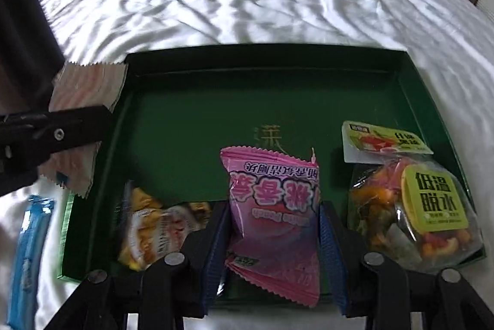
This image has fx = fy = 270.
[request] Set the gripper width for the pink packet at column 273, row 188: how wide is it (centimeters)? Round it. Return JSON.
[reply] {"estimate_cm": 3}
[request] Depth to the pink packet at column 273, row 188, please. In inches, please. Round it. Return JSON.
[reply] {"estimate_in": 4}
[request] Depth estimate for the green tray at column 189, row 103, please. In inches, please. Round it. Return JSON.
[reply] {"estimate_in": 9}
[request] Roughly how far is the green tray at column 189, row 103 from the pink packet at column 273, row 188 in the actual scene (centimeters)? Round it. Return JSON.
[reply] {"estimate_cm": 16}
